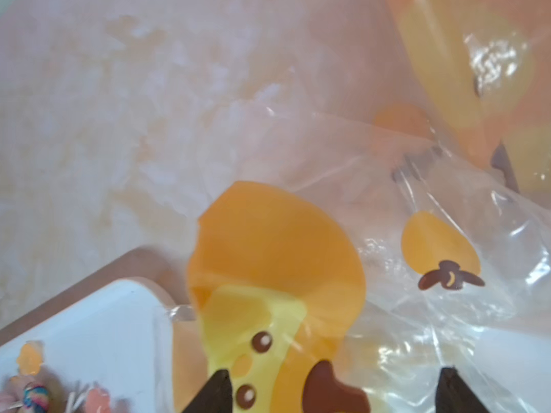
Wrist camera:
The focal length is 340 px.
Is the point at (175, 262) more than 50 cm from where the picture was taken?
No.
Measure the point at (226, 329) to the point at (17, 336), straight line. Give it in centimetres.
Around 27.1 cm.
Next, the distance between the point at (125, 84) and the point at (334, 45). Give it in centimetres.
Around 13.9 cm.
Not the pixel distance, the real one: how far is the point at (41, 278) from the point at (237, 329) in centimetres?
Around 23.2 cm.
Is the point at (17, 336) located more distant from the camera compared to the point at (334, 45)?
Yes.
